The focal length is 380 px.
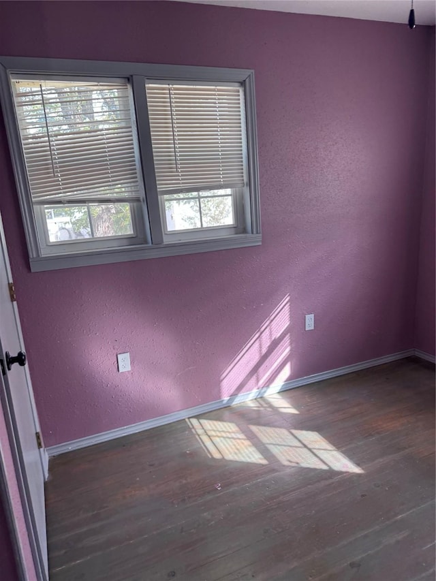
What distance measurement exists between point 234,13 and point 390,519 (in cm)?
266

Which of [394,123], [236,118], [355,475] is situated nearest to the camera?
[355,475]

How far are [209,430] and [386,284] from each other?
5.77 feet

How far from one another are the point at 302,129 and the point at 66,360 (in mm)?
2002

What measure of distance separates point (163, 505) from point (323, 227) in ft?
6.37

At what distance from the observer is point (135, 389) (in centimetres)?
229

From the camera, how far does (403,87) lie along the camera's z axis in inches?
104

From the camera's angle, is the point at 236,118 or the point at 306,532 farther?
the point at 236,118

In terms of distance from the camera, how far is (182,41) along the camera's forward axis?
6.64 ft

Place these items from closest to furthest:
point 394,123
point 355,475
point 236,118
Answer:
1. point 355,475
2. point 236,118
3. point 394,123

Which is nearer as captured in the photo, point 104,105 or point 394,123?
point 104,105

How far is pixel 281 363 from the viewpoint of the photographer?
2.69 metres

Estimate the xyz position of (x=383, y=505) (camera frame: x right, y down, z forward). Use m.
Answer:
(0.75, 0.97, 1.70)

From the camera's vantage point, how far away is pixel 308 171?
97.4 inches

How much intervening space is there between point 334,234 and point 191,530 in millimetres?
1991

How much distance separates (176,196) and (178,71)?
2.16 feet

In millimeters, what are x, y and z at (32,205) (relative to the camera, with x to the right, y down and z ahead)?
(-939, -431, 1903)

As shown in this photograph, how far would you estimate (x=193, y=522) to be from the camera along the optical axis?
1.67m

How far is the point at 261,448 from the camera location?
6.93 feet

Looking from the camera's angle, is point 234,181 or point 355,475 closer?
point 355,475

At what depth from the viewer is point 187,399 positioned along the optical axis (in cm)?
244

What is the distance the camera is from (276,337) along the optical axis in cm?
263

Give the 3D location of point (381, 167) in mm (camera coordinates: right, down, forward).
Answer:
(1168, -883, 2693)
